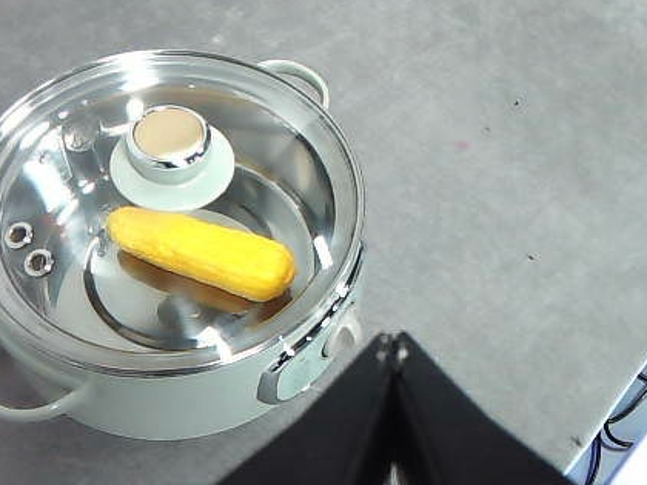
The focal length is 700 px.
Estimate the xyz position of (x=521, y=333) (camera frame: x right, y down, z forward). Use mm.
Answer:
(164, 76, 571)

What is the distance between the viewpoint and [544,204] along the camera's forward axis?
64.1 centimetres

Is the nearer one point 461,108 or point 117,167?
point 117,167

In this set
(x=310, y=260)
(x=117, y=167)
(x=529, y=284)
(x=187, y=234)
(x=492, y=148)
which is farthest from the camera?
(x=492, y=148)

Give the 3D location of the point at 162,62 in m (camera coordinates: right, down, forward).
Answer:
(-0.114, -0.129, 0.508)

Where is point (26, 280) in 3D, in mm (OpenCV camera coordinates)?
(-171, 22, 427)

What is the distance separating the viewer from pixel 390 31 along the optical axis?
741mm

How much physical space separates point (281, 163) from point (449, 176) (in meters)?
0.19

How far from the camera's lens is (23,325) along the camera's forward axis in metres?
0.40

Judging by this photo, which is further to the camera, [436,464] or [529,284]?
[529,284]

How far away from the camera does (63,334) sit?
0.40 metres

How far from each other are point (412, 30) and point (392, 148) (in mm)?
168

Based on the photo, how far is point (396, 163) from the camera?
2.136 feet

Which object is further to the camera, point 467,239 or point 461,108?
point 461,108

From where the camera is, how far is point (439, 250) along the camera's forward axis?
60.6 cm

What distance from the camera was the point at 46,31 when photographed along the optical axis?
692 mm

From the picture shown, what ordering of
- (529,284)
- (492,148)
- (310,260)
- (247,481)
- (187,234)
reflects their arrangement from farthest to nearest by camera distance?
(492,148)
(529,284)
(310,260)
(187,234)
(247,481)

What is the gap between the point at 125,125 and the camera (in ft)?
1.66

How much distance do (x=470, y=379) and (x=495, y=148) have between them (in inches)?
9.47

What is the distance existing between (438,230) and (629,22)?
39.4 cm

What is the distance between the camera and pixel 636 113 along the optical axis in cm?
71.0

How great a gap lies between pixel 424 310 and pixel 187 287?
19.2cm

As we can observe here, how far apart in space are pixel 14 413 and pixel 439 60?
1.707 feet
